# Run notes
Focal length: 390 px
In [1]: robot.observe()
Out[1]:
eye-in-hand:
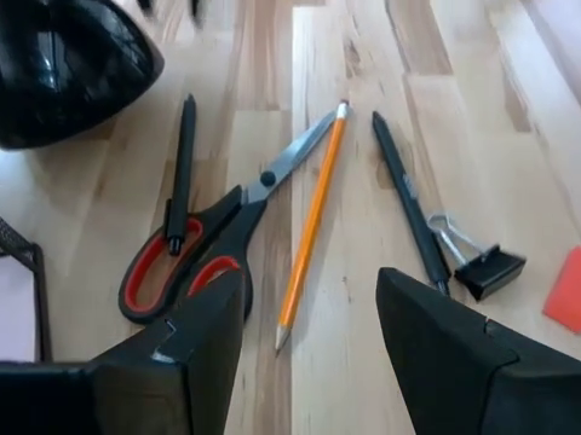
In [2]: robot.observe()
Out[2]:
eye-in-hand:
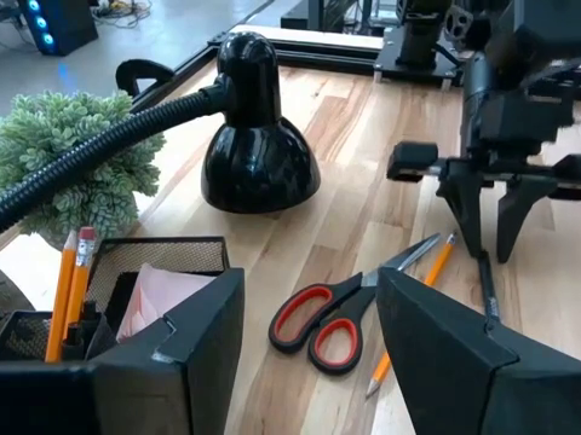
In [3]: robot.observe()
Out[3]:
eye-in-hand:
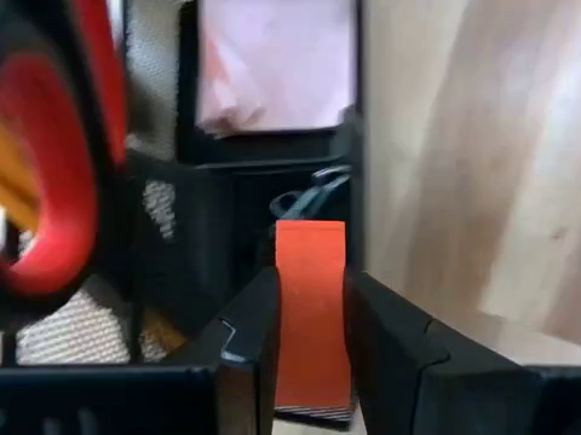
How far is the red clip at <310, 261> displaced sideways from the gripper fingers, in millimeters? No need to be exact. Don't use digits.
Left three millimetres

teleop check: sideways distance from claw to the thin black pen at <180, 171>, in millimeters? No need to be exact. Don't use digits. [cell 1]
Left seventy-nine millimetres

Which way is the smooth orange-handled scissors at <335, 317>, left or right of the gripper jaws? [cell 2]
Right

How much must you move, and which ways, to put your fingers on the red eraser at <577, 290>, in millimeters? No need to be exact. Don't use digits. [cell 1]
Right one hundred fifty-three millimetres, down fifty-five millimetres and forward ninety-four millimetres

